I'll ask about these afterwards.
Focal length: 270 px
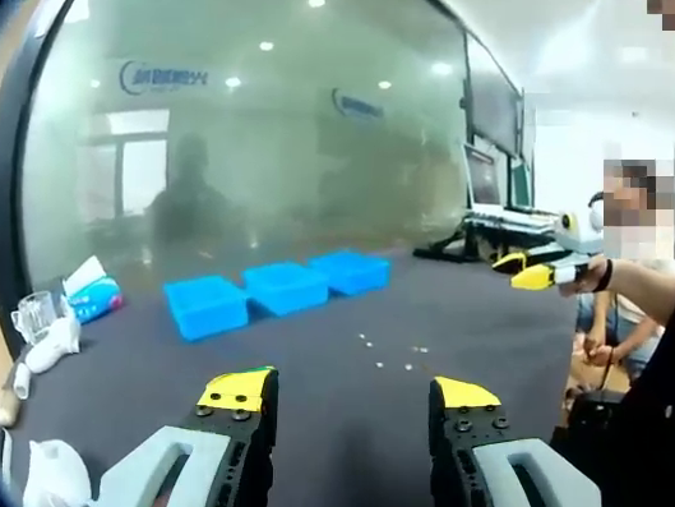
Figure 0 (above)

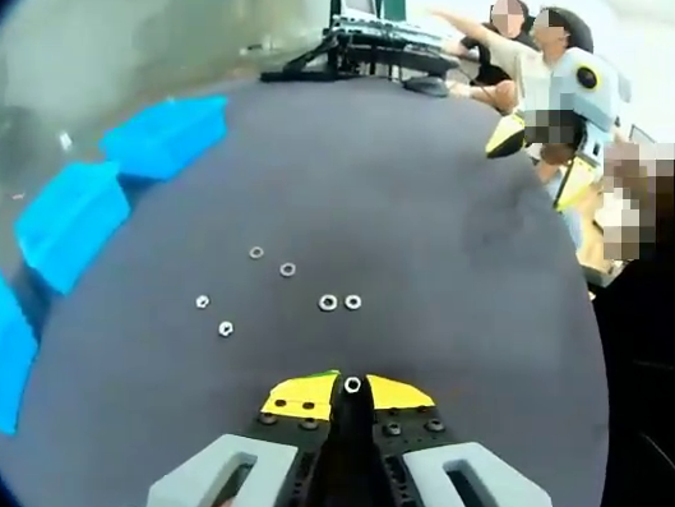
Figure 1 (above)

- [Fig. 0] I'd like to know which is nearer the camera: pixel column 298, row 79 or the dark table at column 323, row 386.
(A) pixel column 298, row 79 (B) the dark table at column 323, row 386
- B
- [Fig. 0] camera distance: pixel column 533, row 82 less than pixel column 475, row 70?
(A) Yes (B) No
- B
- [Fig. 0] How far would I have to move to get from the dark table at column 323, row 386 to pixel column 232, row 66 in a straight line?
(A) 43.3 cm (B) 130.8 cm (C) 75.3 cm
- C
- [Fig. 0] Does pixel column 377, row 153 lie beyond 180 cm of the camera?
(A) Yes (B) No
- B
